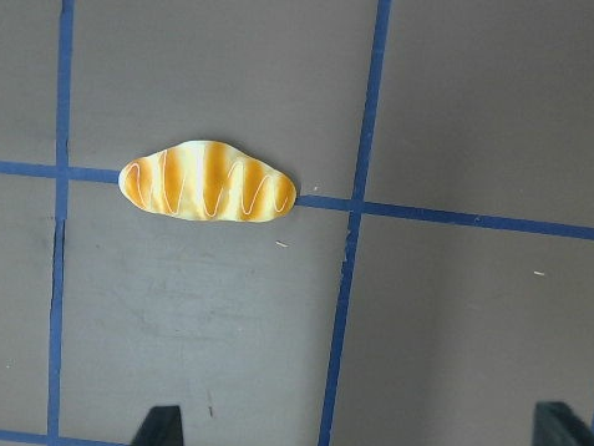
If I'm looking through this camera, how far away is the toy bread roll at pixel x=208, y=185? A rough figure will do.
0.44 m.
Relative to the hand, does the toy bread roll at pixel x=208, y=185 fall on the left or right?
Left.
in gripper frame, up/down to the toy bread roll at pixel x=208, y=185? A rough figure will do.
Up 0.05 m.
